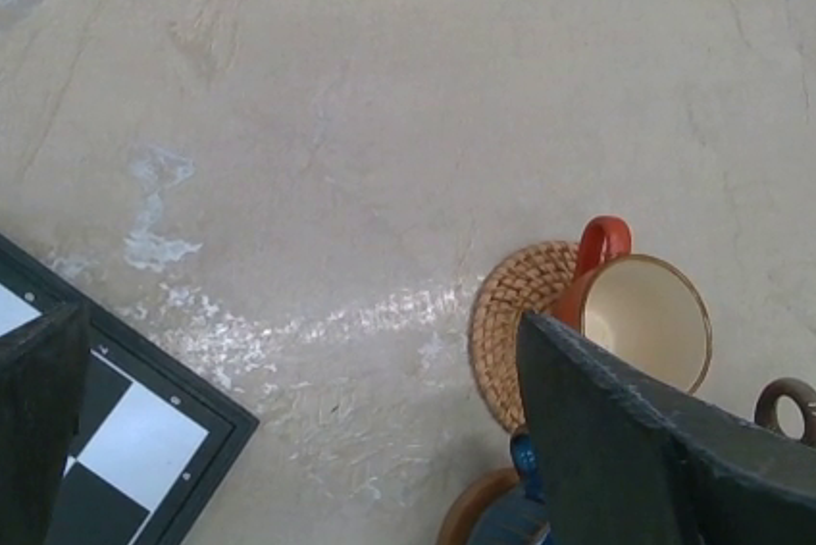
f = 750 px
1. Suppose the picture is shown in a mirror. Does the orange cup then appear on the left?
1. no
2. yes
2. yes
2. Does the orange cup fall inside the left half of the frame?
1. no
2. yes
1. no
